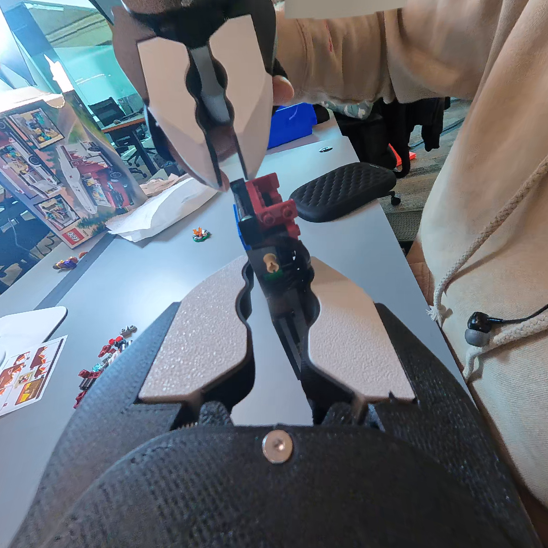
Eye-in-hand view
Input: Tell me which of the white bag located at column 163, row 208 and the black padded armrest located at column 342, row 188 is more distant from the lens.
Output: the white bag
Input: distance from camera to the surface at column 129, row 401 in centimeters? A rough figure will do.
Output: 6 centimetres
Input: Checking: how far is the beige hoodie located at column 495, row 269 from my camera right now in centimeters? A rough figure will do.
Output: 16 centimetres
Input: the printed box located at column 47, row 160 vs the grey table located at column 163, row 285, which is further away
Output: the printed box
